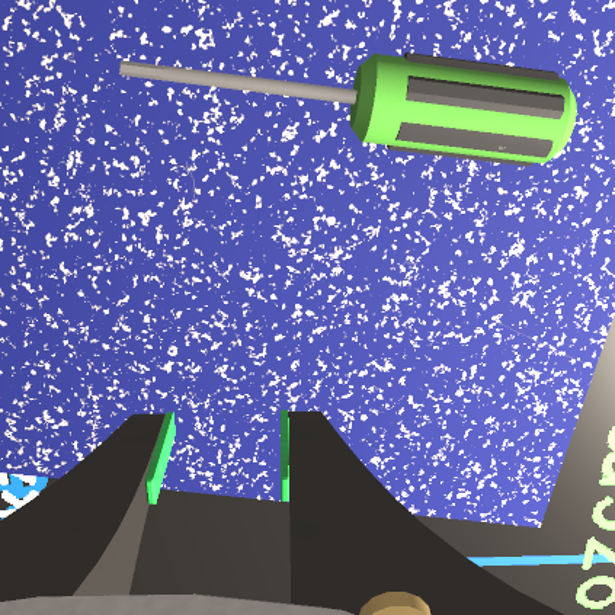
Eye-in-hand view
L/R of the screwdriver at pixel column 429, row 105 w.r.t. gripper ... Right
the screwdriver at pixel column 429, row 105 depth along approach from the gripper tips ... 59 mm
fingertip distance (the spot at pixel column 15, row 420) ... 115 mm
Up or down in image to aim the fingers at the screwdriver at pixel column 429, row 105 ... Up
